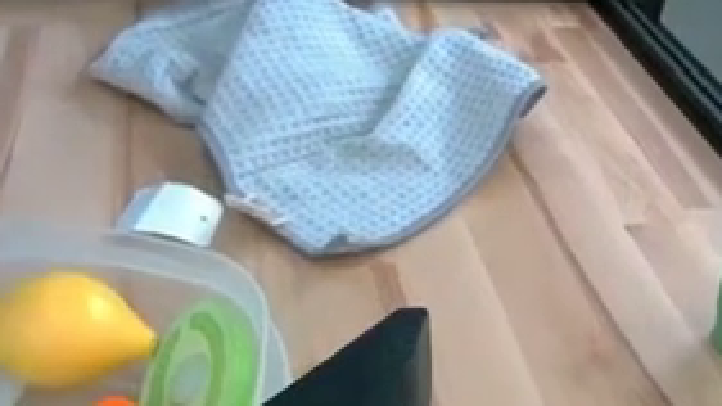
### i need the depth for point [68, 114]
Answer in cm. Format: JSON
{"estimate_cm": 51.2}

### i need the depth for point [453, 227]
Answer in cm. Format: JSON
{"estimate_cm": 44.9}

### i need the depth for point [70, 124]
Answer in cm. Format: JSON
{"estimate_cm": 50.5}

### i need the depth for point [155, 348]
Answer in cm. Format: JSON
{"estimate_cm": 34.2}

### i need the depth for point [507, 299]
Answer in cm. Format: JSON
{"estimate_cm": 40.6}

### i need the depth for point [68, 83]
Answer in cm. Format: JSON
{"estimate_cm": 53.6}

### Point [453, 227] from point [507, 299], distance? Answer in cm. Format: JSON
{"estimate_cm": 5.9}

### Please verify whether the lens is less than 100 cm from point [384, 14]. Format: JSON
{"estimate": true}

